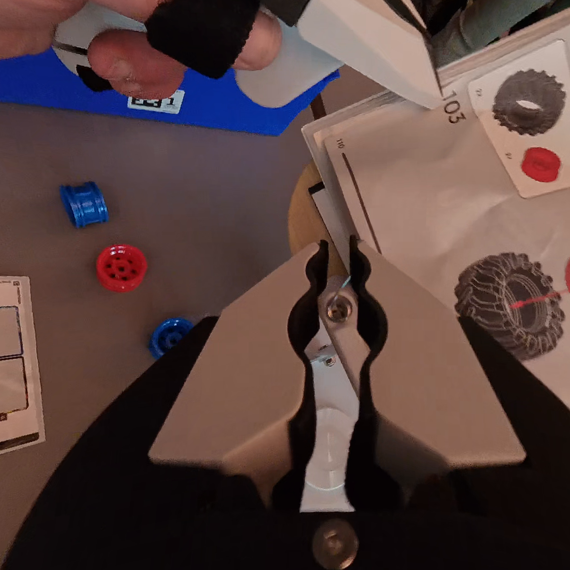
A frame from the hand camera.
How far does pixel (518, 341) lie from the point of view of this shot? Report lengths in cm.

About 12.9 cm.

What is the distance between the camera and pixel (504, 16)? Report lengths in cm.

The depth is 106.7 cm.

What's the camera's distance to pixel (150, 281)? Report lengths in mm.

308 mm, roughly.

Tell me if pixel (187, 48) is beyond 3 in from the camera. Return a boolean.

True

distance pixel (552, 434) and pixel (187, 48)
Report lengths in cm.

My estimate is 13.9 cm.

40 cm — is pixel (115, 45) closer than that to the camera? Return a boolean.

True

